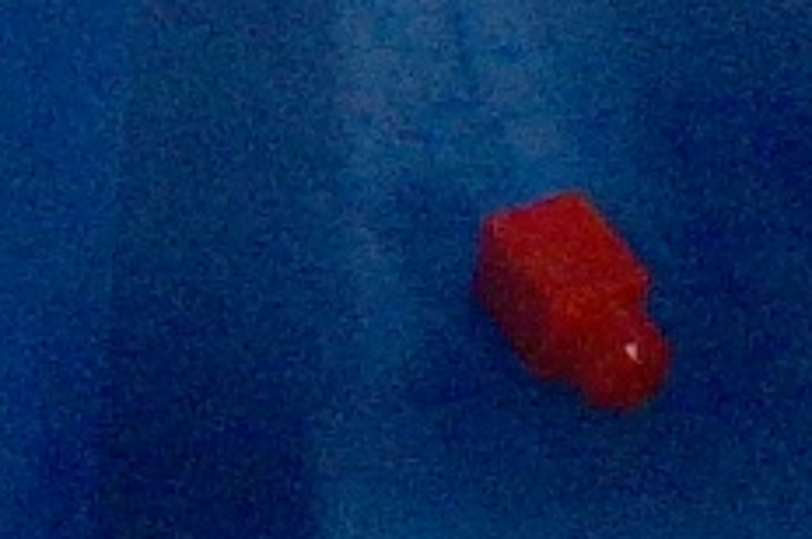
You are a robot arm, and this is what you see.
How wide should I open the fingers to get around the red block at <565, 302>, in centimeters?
4.3 cm or so.
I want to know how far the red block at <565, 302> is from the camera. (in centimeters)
Looks like 36.7 cm.
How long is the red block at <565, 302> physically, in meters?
0.062 m end to end.
